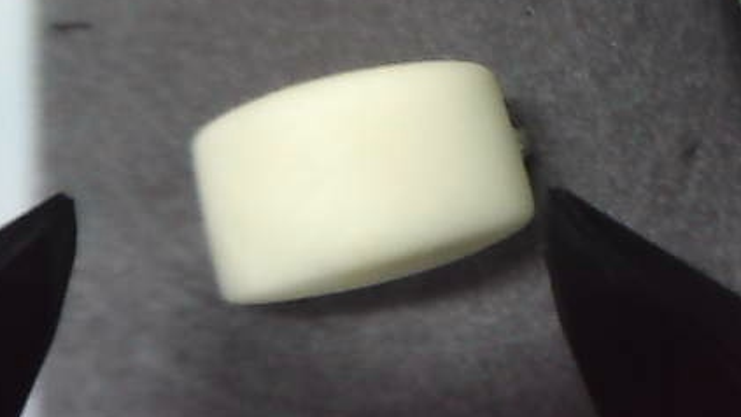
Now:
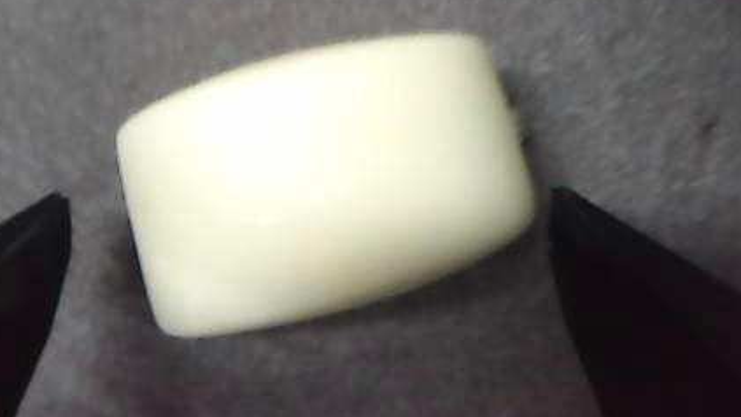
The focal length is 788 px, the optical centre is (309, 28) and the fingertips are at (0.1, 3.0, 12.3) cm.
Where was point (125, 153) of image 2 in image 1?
[194, 161]
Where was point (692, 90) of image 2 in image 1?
[677, 119]
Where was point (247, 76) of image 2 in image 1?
[288, 95]
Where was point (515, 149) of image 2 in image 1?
[517, 161]
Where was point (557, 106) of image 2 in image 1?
[559, 130]
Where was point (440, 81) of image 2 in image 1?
[448, 100]
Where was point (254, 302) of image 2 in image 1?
[295, 275]
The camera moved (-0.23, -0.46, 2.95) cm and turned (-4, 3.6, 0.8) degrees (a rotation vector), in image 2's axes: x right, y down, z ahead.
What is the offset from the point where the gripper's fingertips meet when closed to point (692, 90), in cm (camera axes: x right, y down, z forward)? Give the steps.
Match in image 1: (677, 119)
Lens distortion: small
Without the rotation = (677, 119) rotated by (4, -3.6, -0.8) degrees = (617, 57)
Disparity in x = 617 - 692 = -75 px
Pixels from centre = 617 - 309 = 308 px
Depth = (focal length · move right - pixels from centre · move ahead) / disparity = (788 · (-0.23) - 308 · 2.95) / (-75) = (-181.24 - 908.6) / (-75) = -1089.84 / (-75) = 14.5 cm
Right of the camera = (x - centre x) · depth / focal length = (692 - 309) · 14.5 / 788 = 7.0 cm
Down from the camera = (y - centre y) · depth / focal length = (90 - 28) · 14.5 / 788 = 1.1 cm
From the fingertips = (right, down, depth) - fingertips = (7.0, 1.1, 14.5) - (0.1, 3.0, 12.3) = (6.9, -1.9, 2.2) cm
If I closed now, would that point be between the fingertips? no
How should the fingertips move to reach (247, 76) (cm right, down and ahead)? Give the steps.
Match in image 1: (288, 95)
Lens distortion: small
Without the rotation = (288, 95) rotated by (4, -3.6, -0.8) degrees = (239, 41)
Disparity in y = 41 - 76 = -35 px
Pixels from centre = 41 - 28 = 13 px
Depth = (focal length · move down - pixels from centre · move ahead) / disparity = (788 · (-0.46) - 13 · 2.95) / (-35) = (-362.48 - 38.35) / (-35) = -400.83 / (-35) = 11.5 cm
Right of the camera = (x - centre x) · depth / focal length = (247 - 309) · 11.5 / 788 = -0.9 cm
Down from the camera = (y - centre y) · depth / focal length = (76 - 28) · 11.5 / 788 = 0.7 cm
From the fingertips = (right, down, depth) - fingertips = (-0.9, 0.7, 11.5) - (0.1, 3.0, 12.3) = (-1.0, -2.3, -0.8) cm
If I closed now, would that point be between the fingertips? no
